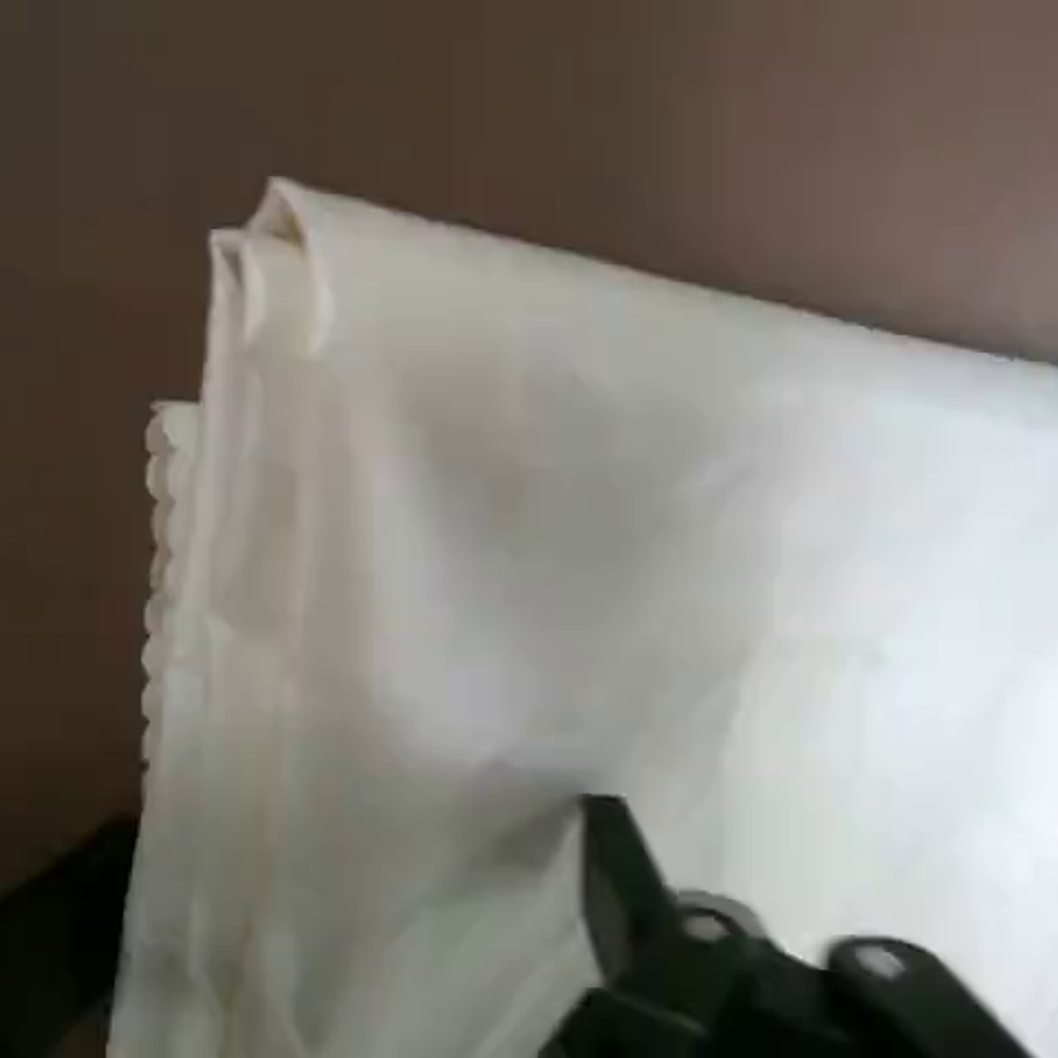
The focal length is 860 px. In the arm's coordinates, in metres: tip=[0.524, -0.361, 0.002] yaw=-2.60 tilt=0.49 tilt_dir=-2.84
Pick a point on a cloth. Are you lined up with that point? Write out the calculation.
Cloth: at (530, 527)
Spot straight below the gripper: (372, 818)
Offset right in the image: about 0.020 m
Offset up in the image: about 0.056 m
Image right, in the arm's axes = (cos(yaw), sin(yaw)) = (cos(-2.60), sin(-2.60)) = (-0.857, -0.516)
Image up, in the arm's axes = (-sin(yaw), cos(yaw)) = (0.516, -0.857)
Move = offset right * image right + offset up * image up = 0.020 * (-0.857, -0.516) + 0.056 * (0.516, -0.857) = (0.012, -0.058) m
New position = tip + move = (0.524, -0.361) + (0.012, -0.058) = (0.536, -0.419) m
Length of the move = sqrt(0.012^2 + (-0.058)^2) = 0.059 m
Lined up (within 0.02 m)? 0.059 >= 0.02, so no
